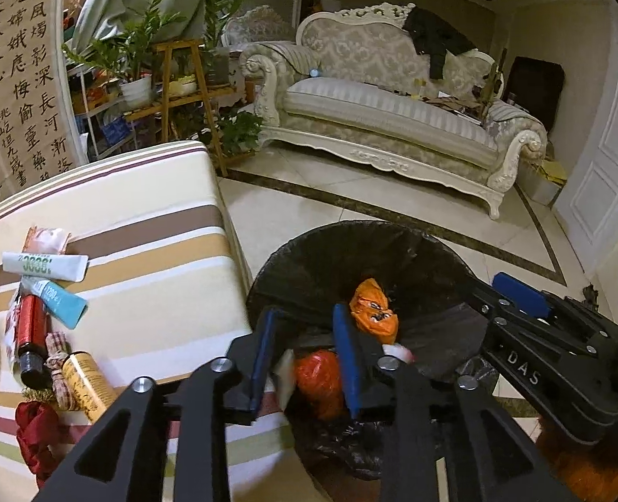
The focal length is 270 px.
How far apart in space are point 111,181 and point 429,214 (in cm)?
140.1

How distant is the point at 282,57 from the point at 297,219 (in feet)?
3.071

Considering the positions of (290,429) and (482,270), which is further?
(482,270)

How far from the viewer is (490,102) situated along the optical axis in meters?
1.264

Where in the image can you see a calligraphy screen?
(2, 88)

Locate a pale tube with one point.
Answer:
[285, 369]

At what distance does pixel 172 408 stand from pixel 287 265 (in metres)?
0.226

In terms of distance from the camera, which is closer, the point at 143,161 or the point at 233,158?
the point at 143,161

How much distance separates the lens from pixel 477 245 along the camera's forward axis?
1.187m

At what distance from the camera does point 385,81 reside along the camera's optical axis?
1.547 metres

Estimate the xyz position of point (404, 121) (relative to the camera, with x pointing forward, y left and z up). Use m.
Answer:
(1.195, -0.498, 0.671)

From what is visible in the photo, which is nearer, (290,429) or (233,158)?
(290,429)

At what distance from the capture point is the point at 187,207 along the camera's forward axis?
0.690 feet

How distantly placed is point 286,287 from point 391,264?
151mm

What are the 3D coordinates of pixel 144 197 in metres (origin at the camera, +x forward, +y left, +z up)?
(0.217, 0.159, 0.052)

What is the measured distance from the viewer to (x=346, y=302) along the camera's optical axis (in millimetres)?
353

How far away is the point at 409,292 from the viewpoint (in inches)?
13.46

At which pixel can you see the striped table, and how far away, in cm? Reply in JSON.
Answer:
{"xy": [149, 261], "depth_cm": 16.6}

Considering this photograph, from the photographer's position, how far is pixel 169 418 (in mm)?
62

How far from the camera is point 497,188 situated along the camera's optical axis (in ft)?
4.109

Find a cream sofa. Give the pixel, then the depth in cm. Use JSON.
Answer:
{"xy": [387, 110], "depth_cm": 119.8}

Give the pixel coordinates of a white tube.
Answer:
(45, 265)

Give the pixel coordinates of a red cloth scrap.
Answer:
(37, 434)
